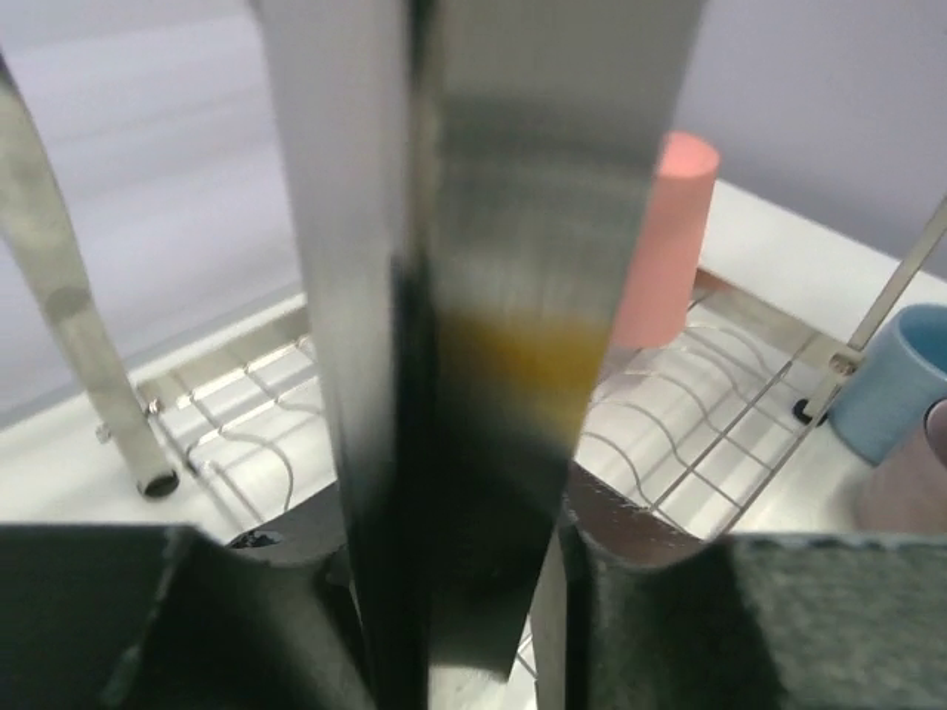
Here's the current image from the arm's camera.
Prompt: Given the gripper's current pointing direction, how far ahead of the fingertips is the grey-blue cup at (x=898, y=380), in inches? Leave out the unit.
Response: 5.9

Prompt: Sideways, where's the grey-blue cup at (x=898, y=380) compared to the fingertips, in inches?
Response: 10.8 right

